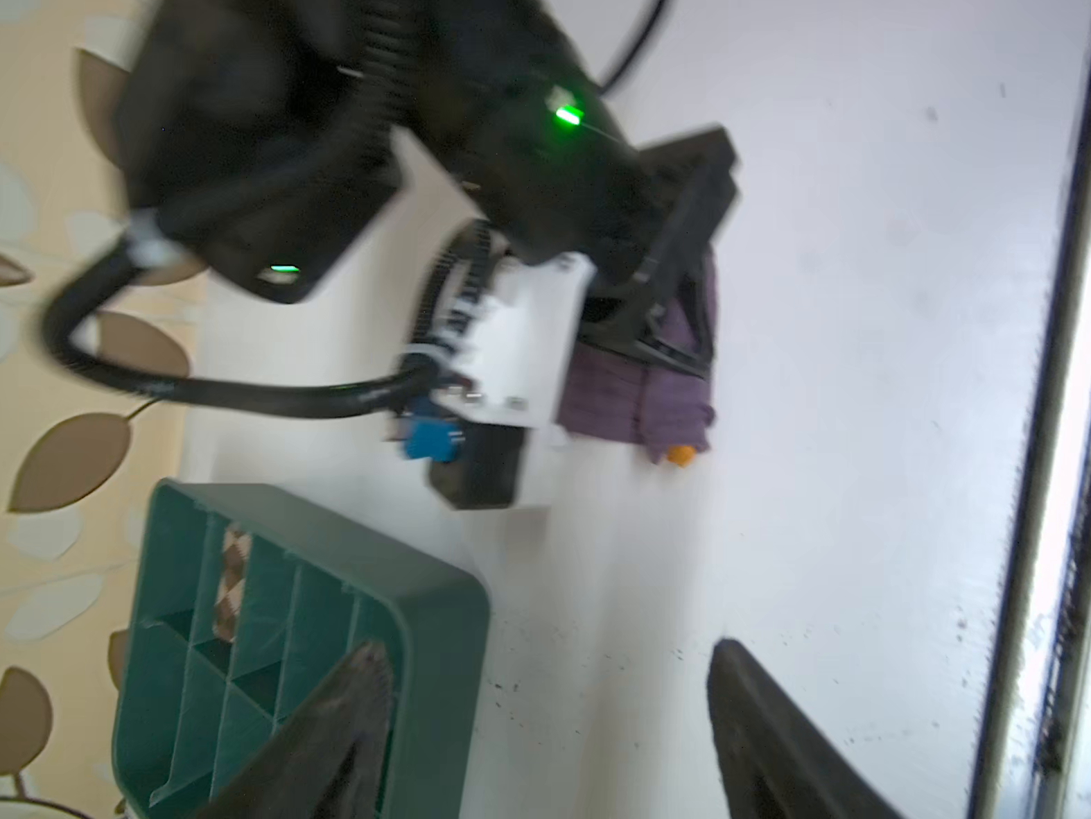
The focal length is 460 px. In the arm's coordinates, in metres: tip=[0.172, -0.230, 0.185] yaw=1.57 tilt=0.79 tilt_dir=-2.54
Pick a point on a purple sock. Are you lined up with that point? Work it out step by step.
Purple sock: pixel (634, 397)
Going straight down, the gripper lands at: (708, 554)
Gap right in the picture ~ -0.033 m
Gap up in the picture ~ 0.079 m
Picture right, in the arm's axes = (cos(yaw), sin(yaw)) = (cos(1.57), sin(1.57)) = (0.001, 1.000)
Picture up, in the arm's axes = (-sin(yaw), cos(yaw)) = (-1.000, 0.001)
Move = gap right * picture right + gap up * picture up = -0.033 * (0.001, 1.000) + 0.079 * (-1.000, 0.001) = (-0.079, -0.033) m
Goal = tip + move = (0.172, -0.230) + (-0.079, -0.033) = (0.093, -0.263) m
Length of the move = sqrt((-0.079)**2 + (-0.033)**2) = 0.086 m
Lined up (within 0.02 m)? 0.086 >= 0.02, so no
